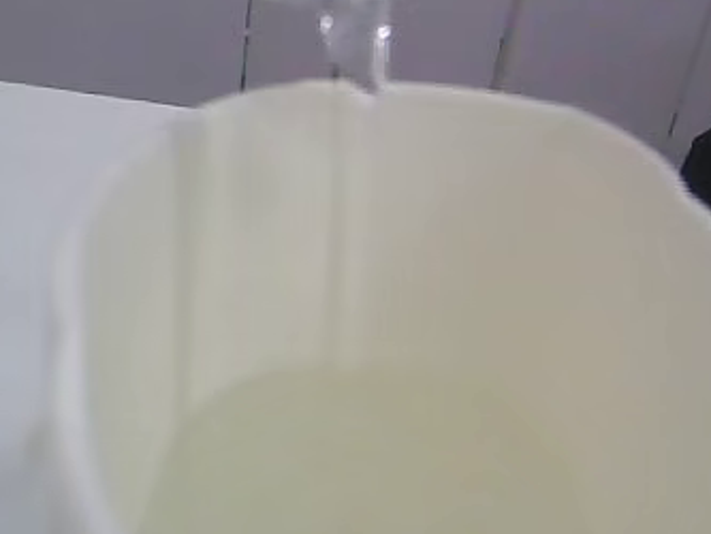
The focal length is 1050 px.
How far off is the spot at pixel (7, 351) from whoever took this picture?

I'd estimate 13.5 inches.

For this image, determine the depth of the spot at pixel (193, 80).

The depth is 62.8 inches.

depth from camera for the spot at pixel (90, 112)

Looks like 20.6 inches.

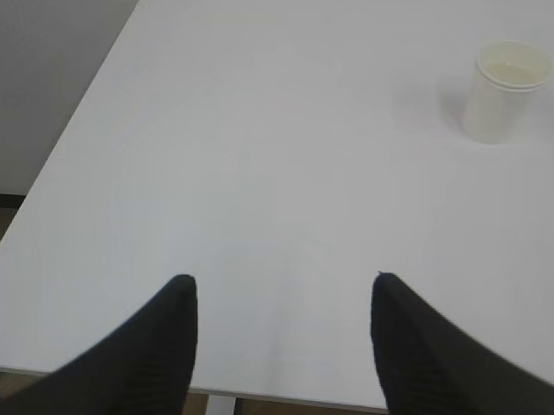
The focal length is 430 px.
How far off is the spot at pixel (233, 17) from whoever took this picture?

I'd estimate 25.0 inches.

For this image, determine the depth of the spot at pixel (410, 22).

The depth is 23.9 inches.

depth from camera for the spot at pixel (403, 129)

Looks like 19.0 inches.

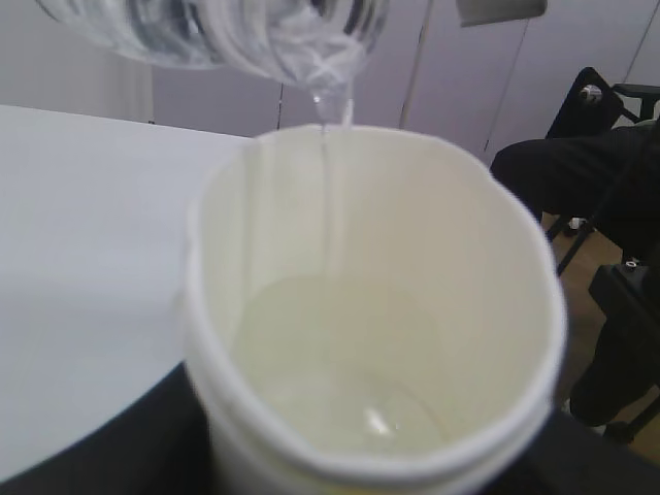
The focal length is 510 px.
How far off is the spot at pixel (535, 449) from whoever took this picture?

I'd estimate 2.8 inches.

For this image, determine the depth of the spot at pixel (60, 51).

The depth is 37.0 inches.

depth from camera for the spot at pixel (199, 140)

Looks like 20.4 inches.

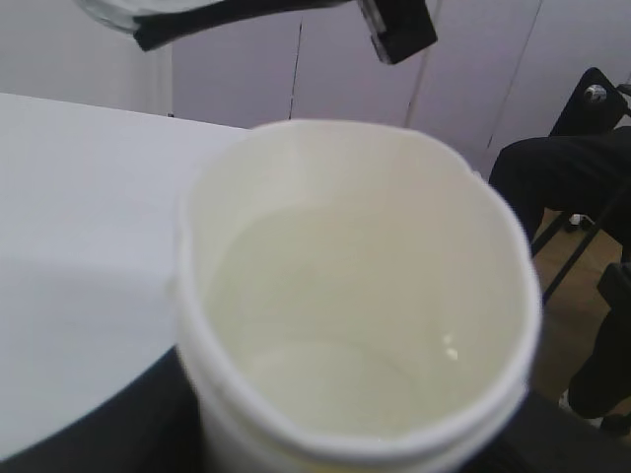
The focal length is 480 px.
How far off is the spot at pixel (119, 370) from whoever took this picture?

I'd estimate 9.7 inches.

For this image, determine the depth of the spot at pixel (57, 172).

The depth is 15.8 inches.

depth from camera for the spot at pixel (313, 60)

Looks like 59.9 inches.

